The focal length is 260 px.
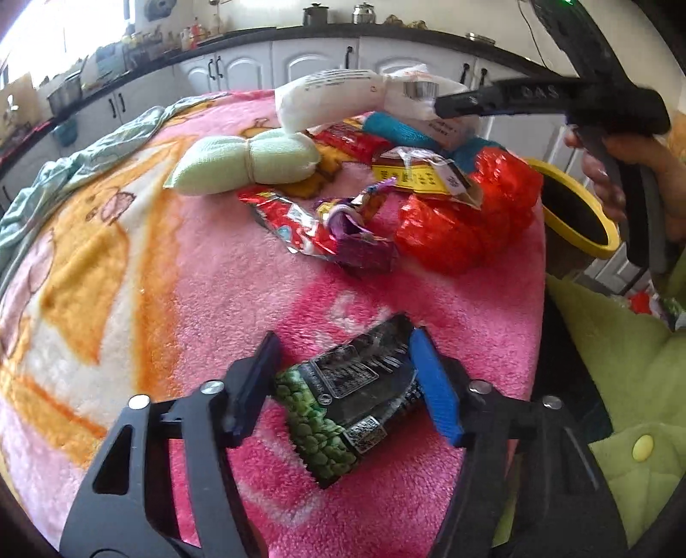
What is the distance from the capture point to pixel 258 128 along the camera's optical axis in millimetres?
301

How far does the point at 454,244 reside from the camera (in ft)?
0.432

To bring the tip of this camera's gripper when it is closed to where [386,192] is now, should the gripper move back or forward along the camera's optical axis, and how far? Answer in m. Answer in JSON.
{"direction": "forward", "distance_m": 0.023}

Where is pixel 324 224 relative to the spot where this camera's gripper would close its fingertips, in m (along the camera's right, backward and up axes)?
(-0.010, -0.009, 0.061)

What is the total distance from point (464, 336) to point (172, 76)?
1.879 meters

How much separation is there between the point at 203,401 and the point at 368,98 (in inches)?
8.73

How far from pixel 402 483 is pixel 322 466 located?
37mm

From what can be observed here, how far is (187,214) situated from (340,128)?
0.549ft

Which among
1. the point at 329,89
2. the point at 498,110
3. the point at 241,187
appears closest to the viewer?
the point at 498,110

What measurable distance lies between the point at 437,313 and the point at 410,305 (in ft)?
0.054

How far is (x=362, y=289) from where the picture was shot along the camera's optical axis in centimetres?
14.6

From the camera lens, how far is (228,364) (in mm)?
114

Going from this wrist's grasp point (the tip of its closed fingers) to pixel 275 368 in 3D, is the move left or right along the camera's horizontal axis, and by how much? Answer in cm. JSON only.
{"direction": "left", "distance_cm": 2.8}

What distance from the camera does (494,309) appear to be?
13.9 cm

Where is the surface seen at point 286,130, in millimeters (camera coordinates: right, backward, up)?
(-50, -204, 125)

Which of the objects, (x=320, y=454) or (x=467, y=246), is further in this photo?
(x=467, y=246)

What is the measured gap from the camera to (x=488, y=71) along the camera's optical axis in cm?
52.5

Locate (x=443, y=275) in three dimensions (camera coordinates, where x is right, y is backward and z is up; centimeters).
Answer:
(6.1, -15.4, -0.1)

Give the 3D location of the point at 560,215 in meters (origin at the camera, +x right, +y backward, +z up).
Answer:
(0.507, -0.450, 0.135)

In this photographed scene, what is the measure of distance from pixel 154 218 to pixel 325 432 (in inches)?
8.37

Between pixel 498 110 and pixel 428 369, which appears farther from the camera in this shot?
pixel 498 110

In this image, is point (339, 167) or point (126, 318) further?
point (339, 167)

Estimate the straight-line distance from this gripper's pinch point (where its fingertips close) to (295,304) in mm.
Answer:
32

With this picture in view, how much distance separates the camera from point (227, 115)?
353mm

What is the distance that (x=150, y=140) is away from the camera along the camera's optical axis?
12.54 inches

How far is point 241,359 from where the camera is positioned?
0.090 meters

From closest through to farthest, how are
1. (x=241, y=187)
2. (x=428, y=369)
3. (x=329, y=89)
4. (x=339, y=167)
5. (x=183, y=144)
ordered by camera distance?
(x=428, y=369) < (x=329, y=89) < (x=241, y=187) < (x=339, y=167) < (x=183, y=144)
